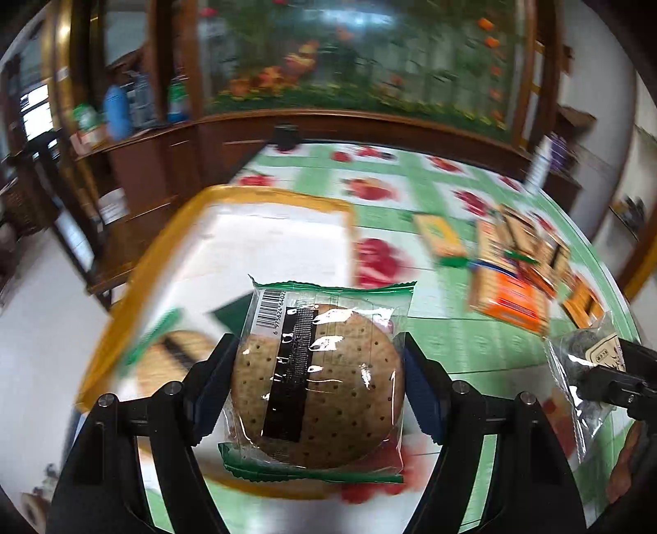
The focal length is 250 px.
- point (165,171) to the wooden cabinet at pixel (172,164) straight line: 0.056 metres
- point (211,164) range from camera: 1.254 metres
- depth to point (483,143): 1.024 metres
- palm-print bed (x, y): not in this picture
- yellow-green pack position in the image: (440,234)
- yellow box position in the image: (262,197)
